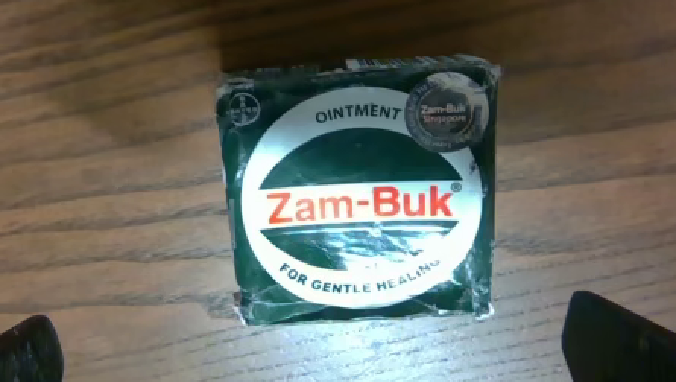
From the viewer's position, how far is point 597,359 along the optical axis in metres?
0.090

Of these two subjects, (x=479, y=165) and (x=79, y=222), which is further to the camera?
(x=79, y=222)

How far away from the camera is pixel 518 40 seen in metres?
0.127

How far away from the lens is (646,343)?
0.255ft

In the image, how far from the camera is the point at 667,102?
13.3 cm

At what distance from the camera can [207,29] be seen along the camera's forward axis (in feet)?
0.410

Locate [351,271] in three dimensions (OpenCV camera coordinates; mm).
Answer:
(3, 19, 120)

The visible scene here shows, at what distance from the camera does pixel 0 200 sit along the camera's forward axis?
13.9cm

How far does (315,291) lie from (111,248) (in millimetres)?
67

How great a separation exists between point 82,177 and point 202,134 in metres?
0.039

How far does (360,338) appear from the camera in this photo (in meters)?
0.155

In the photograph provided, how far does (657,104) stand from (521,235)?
4.8 centimetres

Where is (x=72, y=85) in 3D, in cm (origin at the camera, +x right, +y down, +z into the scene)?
(-7.3, -2.9, 12.9)

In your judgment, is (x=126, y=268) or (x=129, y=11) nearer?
(x=129, y=11)

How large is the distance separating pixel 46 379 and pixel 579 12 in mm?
143

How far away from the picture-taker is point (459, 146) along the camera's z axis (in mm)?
112

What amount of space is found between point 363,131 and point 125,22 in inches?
2.78

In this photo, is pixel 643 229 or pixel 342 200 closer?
pixel 342 200

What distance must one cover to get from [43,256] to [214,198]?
0.192ft

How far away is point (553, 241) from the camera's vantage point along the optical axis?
145mm

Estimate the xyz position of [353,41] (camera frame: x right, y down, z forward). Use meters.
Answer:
(0.004, -0.039, 0.127)
